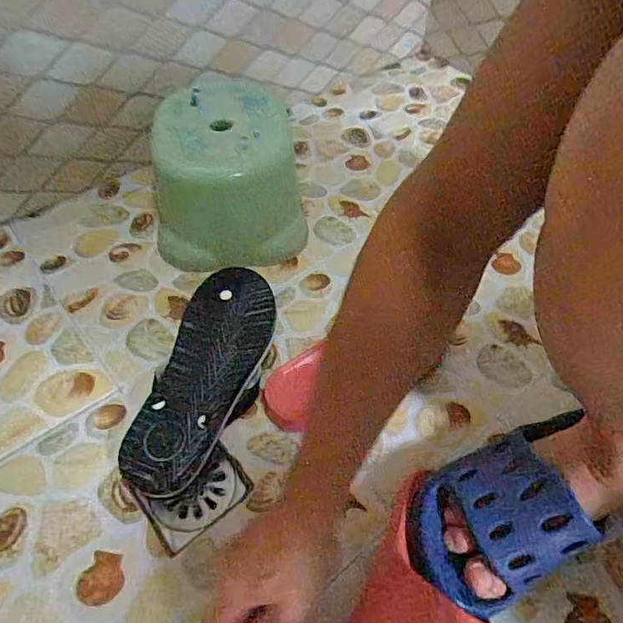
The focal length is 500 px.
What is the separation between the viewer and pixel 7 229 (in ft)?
2.335

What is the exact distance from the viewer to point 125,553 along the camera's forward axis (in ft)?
1.506

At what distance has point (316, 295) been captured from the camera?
65.0cm

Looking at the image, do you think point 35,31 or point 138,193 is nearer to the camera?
point 35,31

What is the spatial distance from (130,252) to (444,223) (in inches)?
20.11

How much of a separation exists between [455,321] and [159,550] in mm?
343

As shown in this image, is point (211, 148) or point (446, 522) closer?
point (446, 522)

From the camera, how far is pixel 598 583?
447 millimetres

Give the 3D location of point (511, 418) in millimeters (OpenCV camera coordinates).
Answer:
(217, 116, 541)

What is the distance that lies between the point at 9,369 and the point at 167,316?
184 millimetres

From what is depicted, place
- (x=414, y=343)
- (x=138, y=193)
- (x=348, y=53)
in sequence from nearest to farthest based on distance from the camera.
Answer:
1. (x=414, y=343)
2. (x=138, y=193)
3. (x=348, y=53)

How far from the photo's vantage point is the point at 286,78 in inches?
34.42

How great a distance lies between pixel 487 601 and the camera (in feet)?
1.322

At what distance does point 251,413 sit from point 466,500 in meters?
0.235

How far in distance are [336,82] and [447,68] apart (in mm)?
251

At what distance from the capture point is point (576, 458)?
43.7 centimetres

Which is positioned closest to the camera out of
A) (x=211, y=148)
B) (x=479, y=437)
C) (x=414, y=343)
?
(x=414, y=343)

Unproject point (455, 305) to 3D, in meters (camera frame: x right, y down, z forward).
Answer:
(0.097, -0.004, 0.336)

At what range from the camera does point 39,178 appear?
0.718 m

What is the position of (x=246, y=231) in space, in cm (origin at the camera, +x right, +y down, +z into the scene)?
(-8.4, -10.4, 64.2)

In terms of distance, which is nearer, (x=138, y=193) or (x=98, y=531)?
(x=98, y=531)

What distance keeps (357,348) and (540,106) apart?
0.616 ft

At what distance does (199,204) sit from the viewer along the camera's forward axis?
0.606 meters
